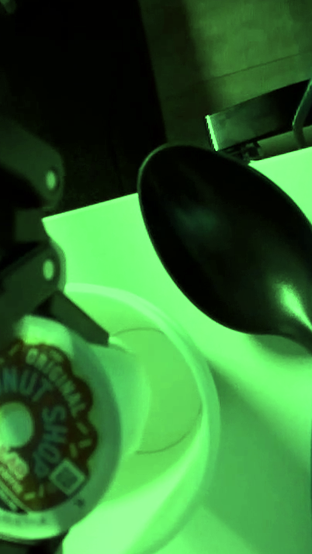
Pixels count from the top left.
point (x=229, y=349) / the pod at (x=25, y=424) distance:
168 mm
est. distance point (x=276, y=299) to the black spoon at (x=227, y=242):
34 mm
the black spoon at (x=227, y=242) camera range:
258 mm
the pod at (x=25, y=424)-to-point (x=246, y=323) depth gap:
128 mm
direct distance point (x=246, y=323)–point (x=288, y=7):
1129 mm
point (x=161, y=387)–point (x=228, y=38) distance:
1099 mm
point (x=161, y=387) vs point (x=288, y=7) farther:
Point (x=288, y=7)
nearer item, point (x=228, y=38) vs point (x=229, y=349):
Point (x=229, y=349)
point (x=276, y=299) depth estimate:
259 mm
